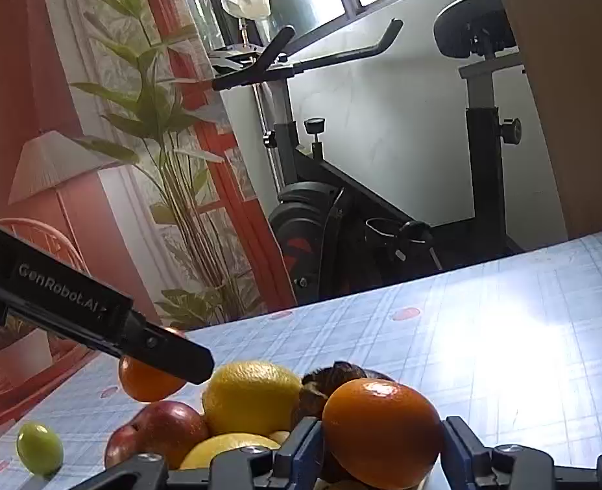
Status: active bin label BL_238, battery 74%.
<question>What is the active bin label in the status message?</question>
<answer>BL_238</answer>
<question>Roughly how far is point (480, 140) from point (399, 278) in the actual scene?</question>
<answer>45.4 centimetres</answer>
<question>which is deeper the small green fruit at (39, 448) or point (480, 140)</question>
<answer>Point (480, 140)</answer>
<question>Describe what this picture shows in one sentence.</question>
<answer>A gripper is at an orange fruit beside lemons and other fruit on a blue-and-white checked tablecloth, with a black exercise bike and a red curtain printed with plants in the background.</answer>
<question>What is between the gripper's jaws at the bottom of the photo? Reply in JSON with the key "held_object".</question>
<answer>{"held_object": "orange fruit"}</answer>
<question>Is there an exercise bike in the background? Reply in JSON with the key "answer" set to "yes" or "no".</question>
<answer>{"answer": "yes"}</answer>
